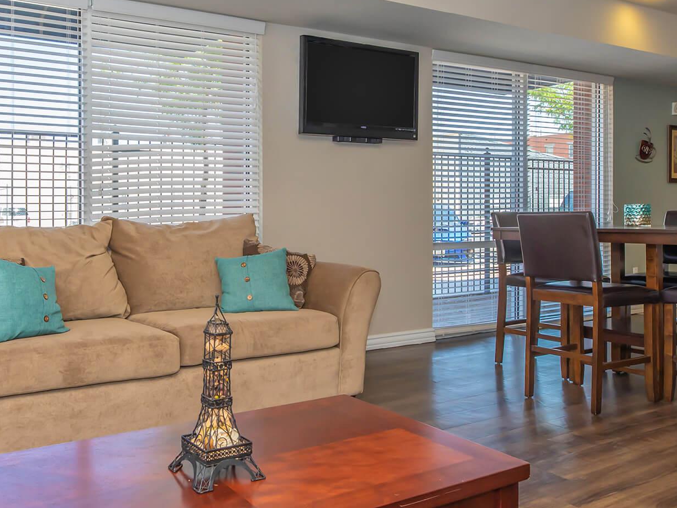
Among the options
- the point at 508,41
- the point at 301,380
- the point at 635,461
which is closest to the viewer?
the point at 635,461

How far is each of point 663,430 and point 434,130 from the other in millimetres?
2879

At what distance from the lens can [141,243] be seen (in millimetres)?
3691

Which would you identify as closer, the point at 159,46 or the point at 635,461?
the point at 635,461

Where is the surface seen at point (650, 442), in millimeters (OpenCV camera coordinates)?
(1333, 809, 3182)

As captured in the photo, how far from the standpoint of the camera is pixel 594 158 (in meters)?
6.63

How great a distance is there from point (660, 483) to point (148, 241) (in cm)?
258

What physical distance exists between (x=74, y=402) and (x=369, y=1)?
278 centimetres

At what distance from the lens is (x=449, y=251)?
5675mm

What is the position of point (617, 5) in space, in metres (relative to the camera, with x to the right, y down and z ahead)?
(2.09, -1.88, 5.45)

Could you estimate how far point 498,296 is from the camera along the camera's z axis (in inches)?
215

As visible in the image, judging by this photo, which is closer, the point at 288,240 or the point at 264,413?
the point at 264,413

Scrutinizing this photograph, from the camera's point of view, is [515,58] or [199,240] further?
[515,58]

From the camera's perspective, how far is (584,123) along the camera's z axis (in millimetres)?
6529

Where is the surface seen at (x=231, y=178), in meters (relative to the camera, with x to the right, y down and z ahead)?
(-0.69, -0.49, 4.49)

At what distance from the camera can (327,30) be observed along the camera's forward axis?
188 inches

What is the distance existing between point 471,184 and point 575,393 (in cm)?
225

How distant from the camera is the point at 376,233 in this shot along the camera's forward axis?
518 cm

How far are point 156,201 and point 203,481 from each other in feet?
9.72

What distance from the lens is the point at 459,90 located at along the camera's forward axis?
568 centimetres

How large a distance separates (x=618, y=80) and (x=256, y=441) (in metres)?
6.03

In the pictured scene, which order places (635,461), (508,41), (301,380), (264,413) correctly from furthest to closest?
1. (508,41)
2. (301,380)
3. (635,461)
4. (264,413)

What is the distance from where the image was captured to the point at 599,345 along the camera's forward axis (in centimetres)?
371
